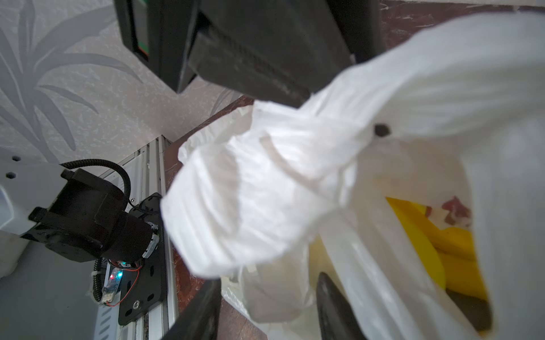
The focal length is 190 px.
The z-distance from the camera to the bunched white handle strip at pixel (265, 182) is 4.6 cm.
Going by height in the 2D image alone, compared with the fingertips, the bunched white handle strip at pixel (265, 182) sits higher.
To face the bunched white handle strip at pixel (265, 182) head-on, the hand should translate 0.1 cm left and 6.5 cm up.
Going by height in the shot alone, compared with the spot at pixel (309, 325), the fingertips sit higher.
